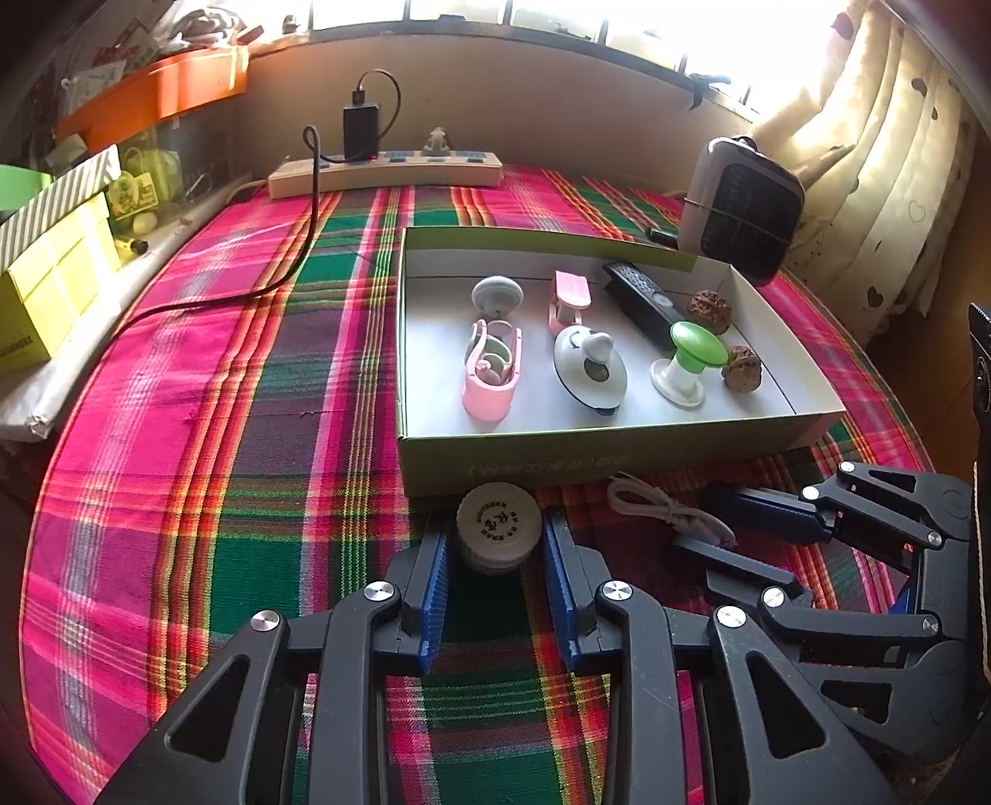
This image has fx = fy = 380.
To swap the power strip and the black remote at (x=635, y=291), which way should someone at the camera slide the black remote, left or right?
left
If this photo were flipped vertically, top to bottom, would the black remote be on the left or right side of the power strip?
right
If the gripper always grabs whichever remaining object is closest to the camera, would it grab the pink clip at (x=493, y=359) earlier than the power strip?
yes
